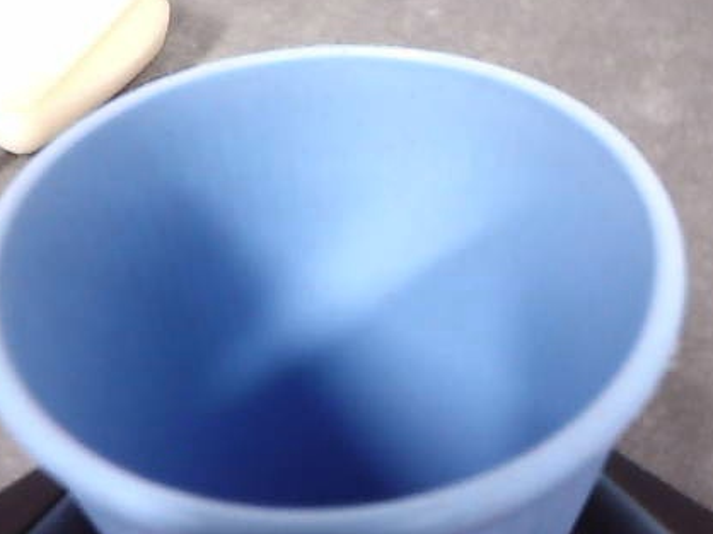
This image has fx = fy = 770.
Which is the closer of the two, point [67, 92] or the empty cup seen at [330, 272]?
Answer: the empty cup seen at [330, 272]
What is the true 3D distance from point [313, 499] to point [62, 492]?
Answer: roughly 0.062 metres
quick q: point [502, 456] farther from cam than point [62, 492]?
Answer: yes
Guess how far point [642, 381] is from the lens.
Answer: roughly 0.067 metres
Give me the depth of point [379, 314].
Answer: roughly 0.132 metres
is point [362, 120] behind point [313, 499] depth-wise
Answer: no
